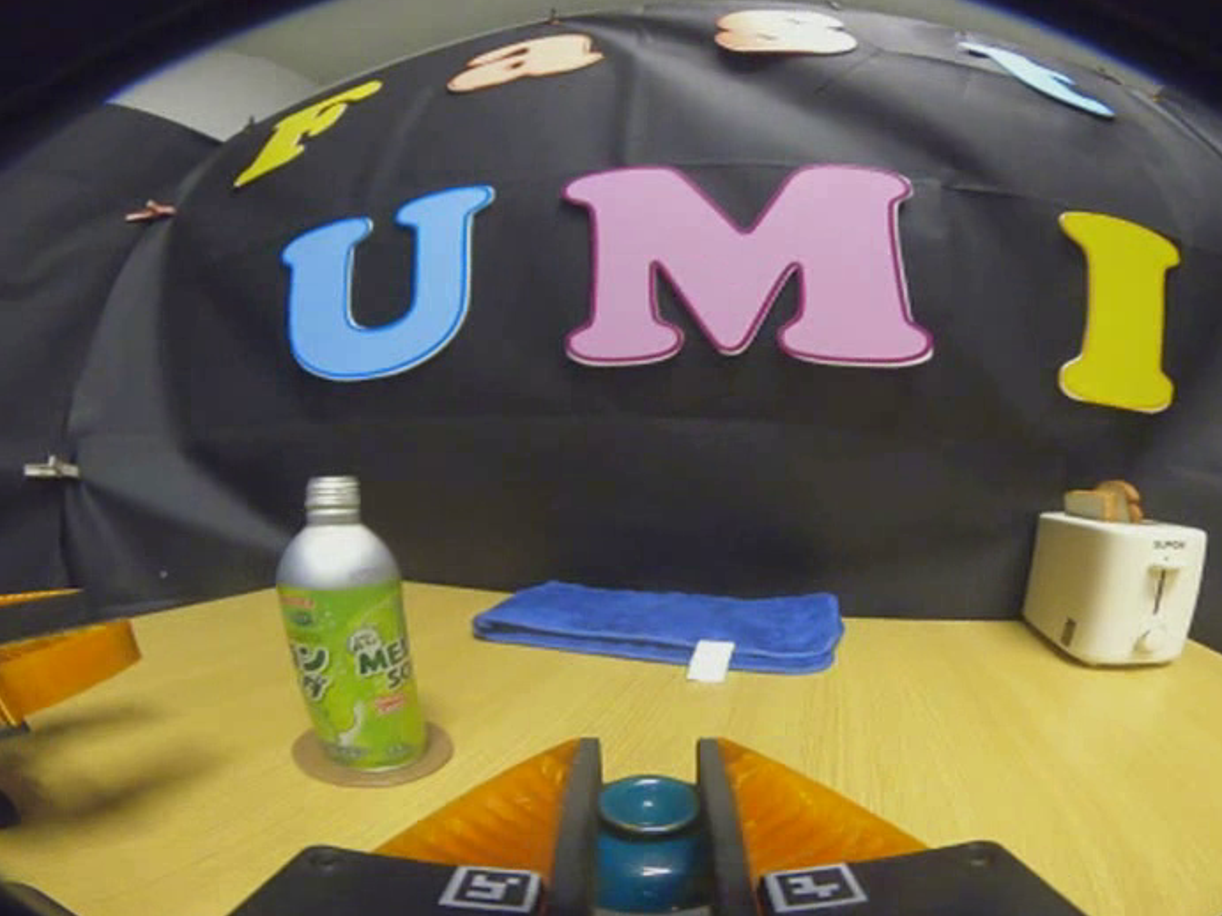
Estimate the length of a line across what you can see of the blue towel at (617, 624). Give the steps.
Physical size ≈ 36.7 cm
Endpoints: (476, 618), (840, 635)
Size in pixels = √((840 - 476)² + (635 - 618)²) = 364 px
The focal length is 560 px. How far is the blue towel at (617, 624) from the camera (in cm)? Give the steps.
Depth = focal length × physical size / size in pixels = 560 × 36.7 / 364 = 56.5 cm
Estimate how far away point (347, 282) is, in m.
0.559
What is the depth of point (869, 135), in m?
0.432
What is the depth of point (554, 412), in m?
0.609
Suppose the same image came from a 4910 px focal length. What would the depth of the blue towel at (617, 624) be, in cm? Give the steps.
Depth = focal length × physical size / size in pixels = 4910 × 36.7 / 364 = 495.0 cm
